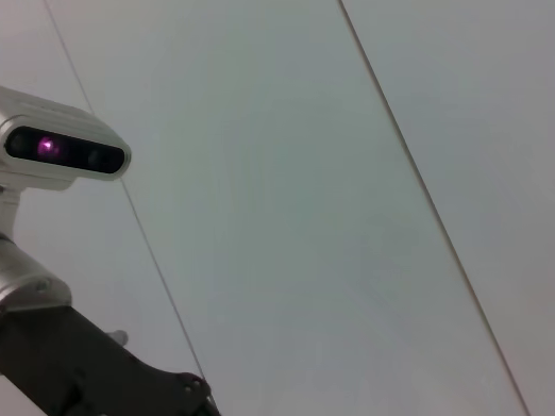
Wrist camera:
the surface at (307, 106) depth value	21.2 inches
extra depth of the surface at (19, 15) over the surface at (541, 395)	13.7 inches
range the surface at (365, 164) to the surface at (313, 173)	2.2 inches
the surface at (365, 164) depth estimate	20.1 inches
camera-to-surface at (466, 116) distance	17.6 inches
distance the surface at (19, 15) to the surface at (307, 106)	18.1 inches
